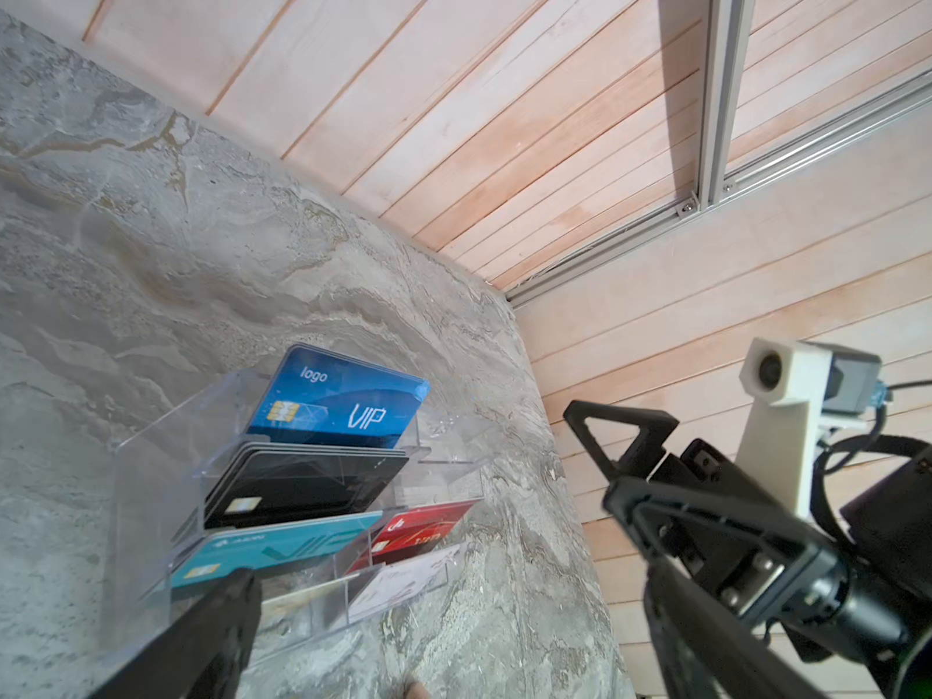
The red credit card near column 416, row 528 or the blue-grey credit card near column 334, row 399 — which is the hand nearer to? -> blue-grey credit card
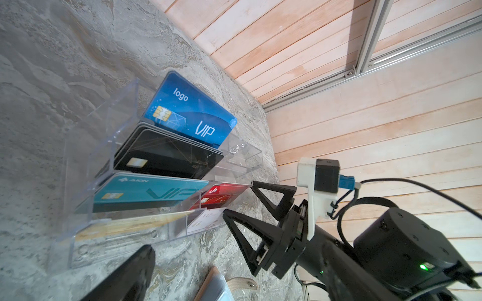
The blue-grey credit card near column 129, row 191 or the red credit card near column 223, row 192 — which is the hand nearer to? -> blue-grey credit card
